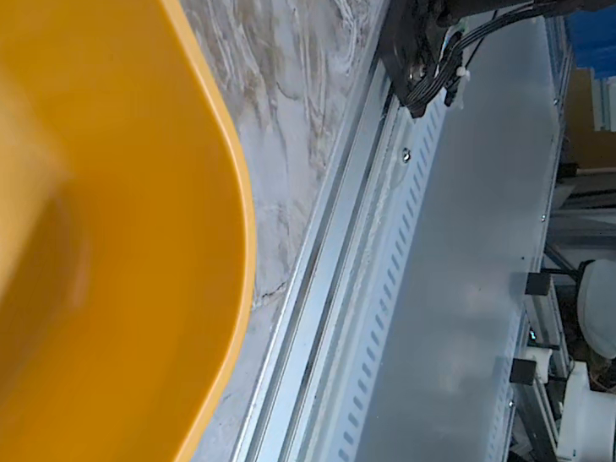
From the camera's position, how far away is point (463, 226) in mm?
556

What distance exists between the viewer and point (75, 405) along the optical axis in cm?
14.7

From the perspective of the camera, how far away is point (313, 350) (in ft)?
1.069

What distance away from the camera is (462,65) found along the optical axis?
1.758 feet

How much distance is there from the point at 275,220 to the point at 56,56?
0.154m

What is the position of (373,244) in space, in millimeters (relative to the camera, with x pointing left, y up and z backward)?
(-39, -11, -389)

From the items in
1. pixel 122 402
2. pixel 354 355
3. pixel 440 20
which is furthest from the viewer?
pixel 440 20

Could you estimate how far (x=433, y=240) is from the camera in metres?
0.490

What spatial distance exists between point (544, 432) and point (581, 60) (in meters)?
0.533

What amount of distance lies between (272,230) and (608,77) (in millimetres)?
907

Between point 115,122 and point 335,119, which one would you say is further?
point 335,119

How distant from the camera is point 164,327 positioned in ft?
0.514

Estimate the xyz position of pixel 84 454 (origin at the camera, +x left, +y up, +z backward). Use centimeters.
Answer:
(5.8, -5.5, -13.5)

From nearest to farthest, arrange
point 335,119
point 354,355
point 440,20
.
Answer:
point 335,119 < point 354,355 < point 440,20

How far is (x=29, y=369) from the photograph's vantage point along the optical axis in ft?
0.506

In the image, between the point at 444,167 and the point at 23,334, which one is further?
the point at 444,167

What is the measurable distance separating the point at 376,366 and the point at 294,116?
7.02 inches

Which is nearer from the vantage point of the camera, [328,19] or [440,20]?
[328,19]

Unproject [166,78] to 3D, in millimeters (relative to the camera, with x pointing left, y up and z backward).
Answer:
(38, 36, -148)

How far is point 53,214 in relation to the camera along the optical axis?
6.54 inches

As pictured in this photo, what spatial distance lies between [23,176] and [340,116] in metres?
0.222

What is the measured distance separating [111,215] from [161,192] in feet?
0.068

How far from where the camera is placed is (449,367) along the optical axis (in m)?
0.540
